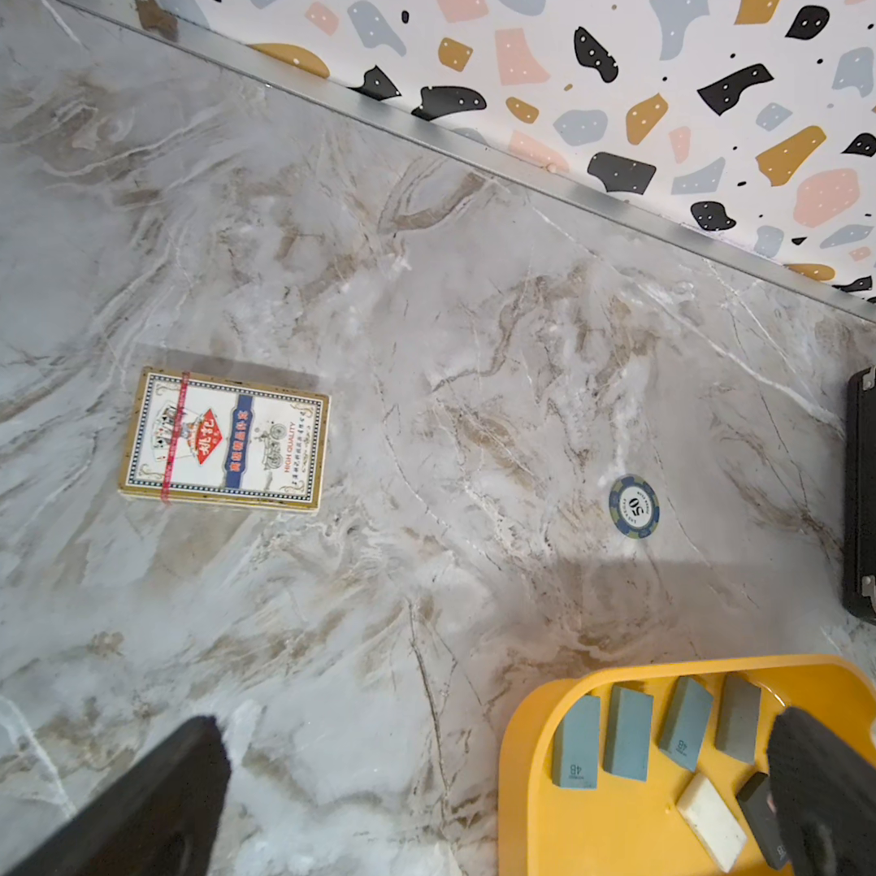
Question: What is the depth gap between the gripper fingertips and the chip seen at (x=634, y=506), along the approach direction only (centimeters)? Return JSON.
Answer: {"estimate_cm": 24.7}

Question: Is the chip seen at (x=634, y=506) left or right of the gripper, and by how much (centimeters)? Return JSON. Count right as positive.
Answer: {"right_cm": 9.3}

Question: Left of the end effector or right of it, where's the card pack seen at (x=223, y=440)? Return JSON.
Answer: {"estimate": "left"}

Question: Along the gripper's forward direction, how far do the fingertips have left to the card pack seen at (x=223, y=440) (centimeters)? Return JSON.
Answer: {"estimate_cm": 17.6}

